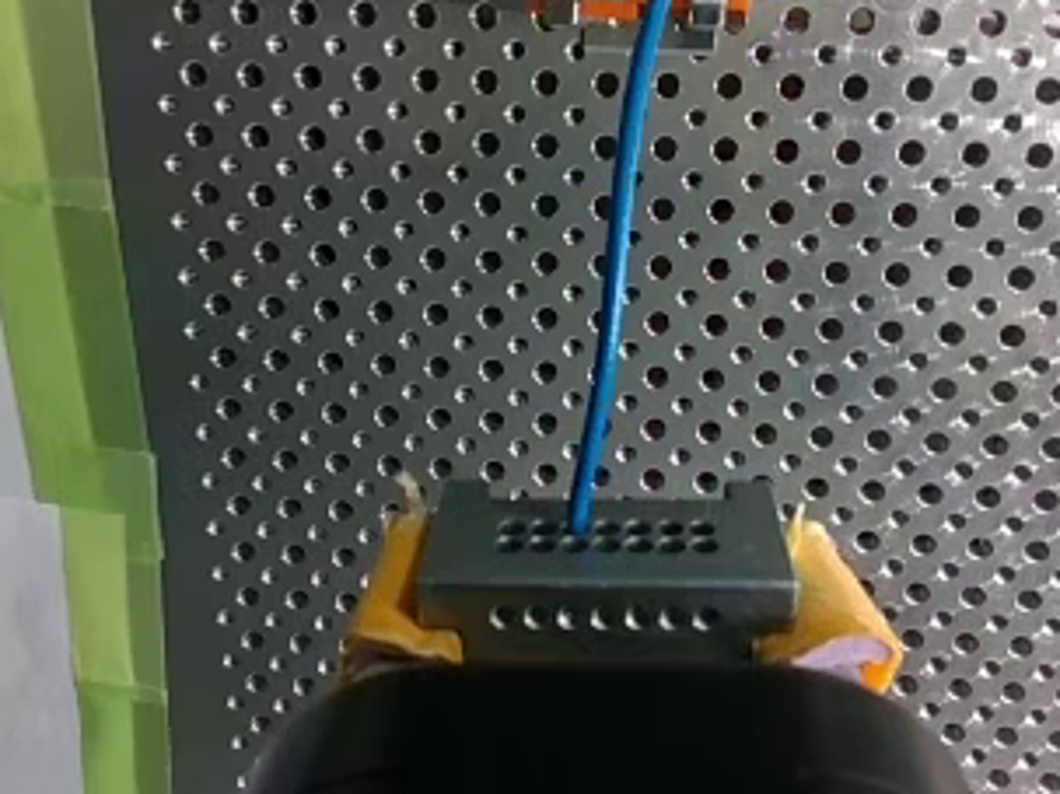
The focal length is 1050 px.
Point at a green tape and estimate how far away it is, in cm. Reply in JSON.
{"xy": [22, 15], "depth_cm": 35.7}
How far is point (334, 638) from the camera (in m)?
0.43
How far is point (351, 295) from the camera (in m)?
0.38
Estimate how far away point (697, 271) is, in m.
0.36
